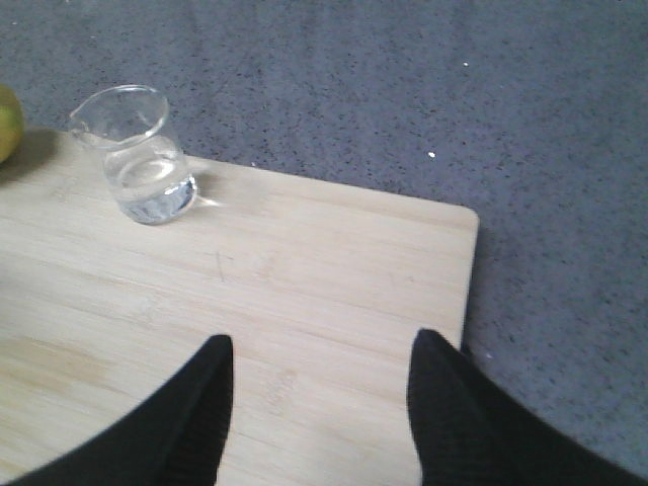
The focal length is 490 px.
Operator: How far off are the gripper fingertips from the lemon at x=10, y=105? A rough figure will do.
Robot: Roughly 28 cm.
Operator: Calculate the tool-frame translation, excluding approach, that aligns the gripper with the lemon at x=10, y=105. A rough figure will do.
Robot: Left: 19 cm, then up: 4 cm.
